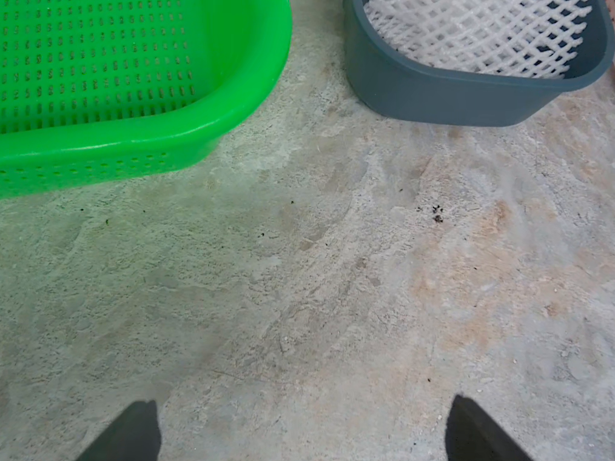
<question>To point the jaws dead-on at the blue-grey bin at (431, 91), how much should they move horizontally and vertically in the end effector's frame?
[A] right 7.4 centimetres / down 2.3 centimetres
[B] left 7.4 centimetres / down 2.3 centimetres
[C] left 7.4 centimetres / up 2.3 centimetres
[D] right 7.4 centimetres / up 2.3 centimetres</question>
<answer>D</answer>
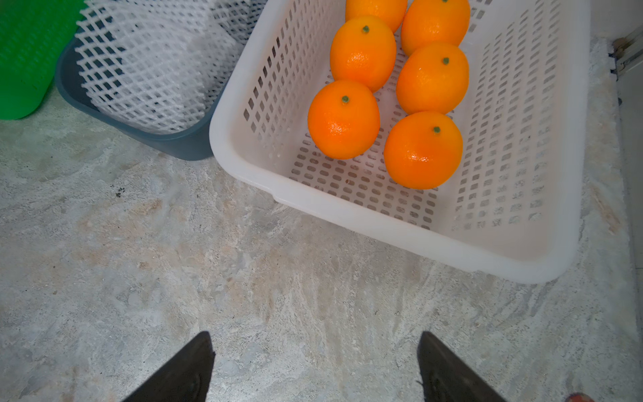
<question>To point the jaws dead-on at the white basket at (417, 240), how much should they move horizontally and vertically in the end effector's frame?
[A] right 7.1 centimetres / up 0.4 centimetres
[B] left 7.1 centimetres / up 0.4 centimetres</question>
<answer>A</answer>
